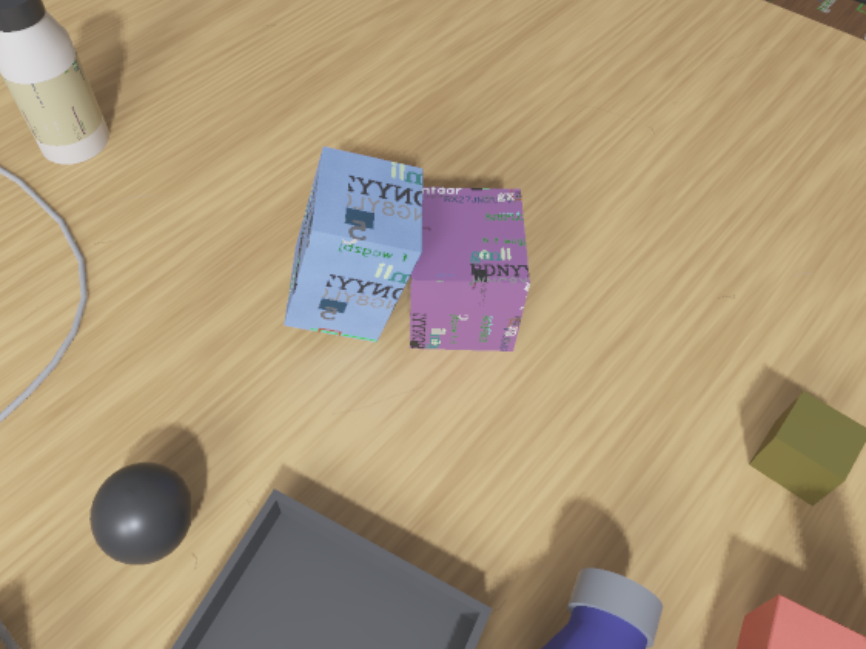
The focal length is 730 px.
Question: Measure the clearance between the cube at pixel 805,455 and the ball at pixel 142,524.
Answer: approx. 240 millimeters

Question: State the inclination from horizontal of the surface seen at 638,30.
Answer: approx. 0 degrees

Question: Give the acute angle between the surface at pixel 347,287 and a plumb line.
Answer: approx. 0 degrees

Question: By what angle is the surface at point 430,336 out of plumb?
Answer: approx. 0 degrees

